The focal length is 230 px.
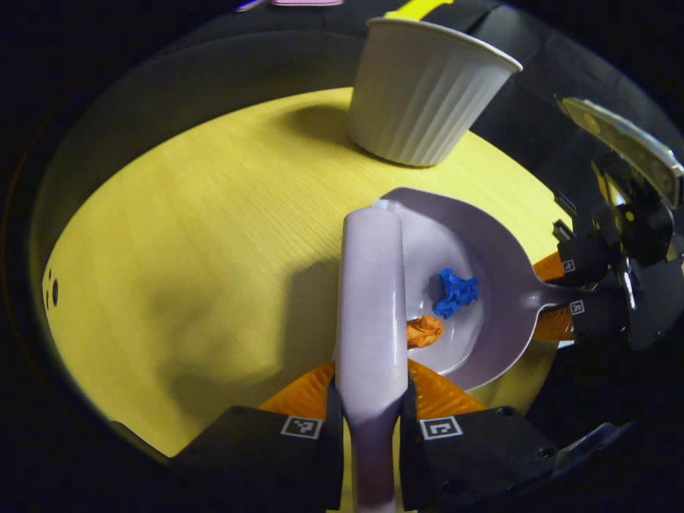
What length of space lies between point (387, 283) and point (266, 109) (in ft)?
1.36

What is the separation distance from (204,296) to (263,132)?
0.27 meters

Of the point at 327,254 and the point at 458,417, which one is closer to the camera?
the point at 458,417

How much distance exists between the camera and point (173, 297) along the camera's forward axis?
16.3cm

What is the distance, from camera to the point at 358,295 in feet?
0.37

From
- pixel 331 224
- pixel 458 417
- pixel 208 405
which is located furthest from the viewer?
pixel 331 224

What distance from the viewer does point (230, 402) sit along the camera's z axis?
5.20 inches

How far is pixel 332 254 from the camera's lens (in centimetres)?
20.5

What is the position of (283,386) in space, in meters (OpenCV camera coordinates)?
(-0.049, 0.113, 0.146)

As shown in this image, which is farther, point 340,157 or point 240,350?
point 340,157

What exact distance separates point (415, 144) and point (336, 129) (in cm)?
13.9

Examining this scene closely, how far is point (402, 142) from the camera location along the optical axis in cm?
23.6

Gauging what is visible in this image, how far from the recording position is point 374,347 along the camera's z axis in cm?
9.9

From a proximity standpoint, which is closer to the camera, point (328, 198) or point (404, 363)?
point (404, 363)

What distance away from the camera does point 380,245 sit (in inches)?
4.83

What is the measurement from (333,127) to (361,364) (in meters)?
0.36

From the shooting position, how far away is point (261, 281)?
0.18 m

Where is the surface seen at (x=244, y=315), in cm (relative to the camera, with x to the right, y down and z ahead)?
(-8.0, 5.3, 16.8)

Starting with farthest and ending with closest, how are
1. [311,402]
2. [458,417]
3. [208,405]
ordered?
1. [208,405]
2. [311,402]
3. [458,417]

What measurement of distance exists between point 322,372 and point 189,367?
127 millimetres

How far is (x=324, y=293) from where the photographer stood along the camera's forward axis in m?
0.19

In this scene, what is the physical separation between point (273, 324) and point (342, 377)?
0.300 feet

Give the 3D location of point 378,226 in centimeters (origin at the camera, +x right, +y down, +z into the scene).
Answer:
(2.1, -2.0, 12.8)
